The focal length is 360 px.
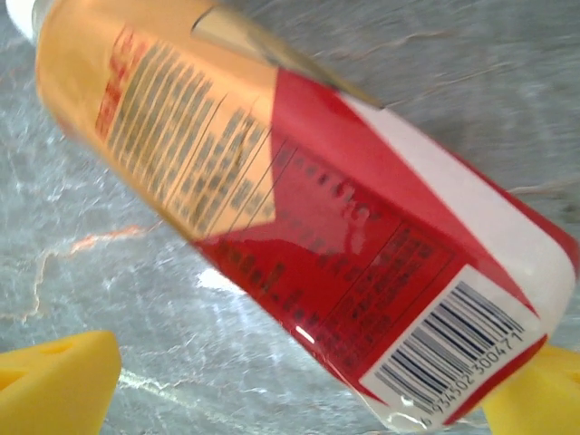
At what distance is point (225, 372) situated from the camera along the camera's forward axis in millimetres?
172

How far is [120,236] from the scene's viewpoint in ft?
0.589

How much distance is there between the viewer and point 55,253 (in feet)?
0.652

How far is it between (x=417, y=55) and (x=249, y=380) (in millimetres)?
155

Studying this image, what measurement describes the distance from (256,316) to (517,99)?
131 mm

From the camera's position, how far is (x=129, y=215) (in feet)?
0.575

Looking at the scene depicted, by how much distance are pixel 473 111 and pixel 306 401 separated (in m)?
0.137

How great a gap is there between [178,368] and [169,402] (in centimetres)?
2.4

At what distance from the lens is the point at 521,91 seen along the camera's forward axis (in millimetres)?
112

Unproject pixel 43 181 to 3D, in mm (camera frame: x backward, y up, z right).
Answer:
(-192, 18, -137)

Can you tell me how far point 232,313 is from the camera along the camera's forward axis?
0.540ft

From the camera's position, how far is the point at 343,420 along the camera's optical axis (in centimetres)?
15.4

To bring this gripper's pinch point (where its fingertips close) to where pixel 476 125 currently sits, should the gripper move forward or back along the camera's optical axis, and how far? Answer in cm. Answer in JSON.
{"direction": "forward", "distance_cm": 2.4}

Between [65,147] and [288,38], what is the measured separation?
0.130m

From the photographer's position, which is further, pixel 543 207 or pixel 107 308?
pixel 107 308

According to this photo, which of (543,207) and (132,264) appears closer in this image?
(543,207)

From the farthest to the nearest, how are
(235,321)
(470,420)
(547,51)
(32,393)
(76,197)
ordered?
(76,197) → (235,321) → (470,420) → (547,51) → (32,393)

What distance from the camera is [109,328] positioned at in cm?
19.5

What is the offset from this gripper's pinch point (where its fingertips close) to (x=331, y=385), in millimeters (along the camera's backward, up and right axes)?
(-60, -39, 16)

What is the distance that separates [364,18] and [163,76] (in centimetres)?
8.0

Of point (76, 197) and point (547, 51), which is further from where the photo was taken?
point (76, 197)

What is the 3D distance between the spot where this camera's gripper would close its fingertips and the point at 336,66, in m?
0.098

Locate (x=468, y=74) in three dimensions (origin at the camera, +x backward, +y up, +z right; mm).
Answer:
(-116, 46, 58)

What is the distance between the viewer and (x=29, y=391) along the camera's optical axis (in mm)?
64

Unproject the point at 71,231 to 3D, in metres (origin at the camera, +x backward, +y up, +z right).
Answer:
(-0.191, -0.009, -0.121)

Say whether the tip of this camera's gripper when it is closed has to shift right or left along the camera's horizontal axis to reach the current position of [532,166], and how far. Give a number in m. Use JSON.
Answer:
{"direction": "right", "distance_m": 0.077}

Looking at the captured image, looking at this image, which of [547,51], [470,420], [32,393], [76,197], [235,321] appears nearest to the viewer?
[32,393]
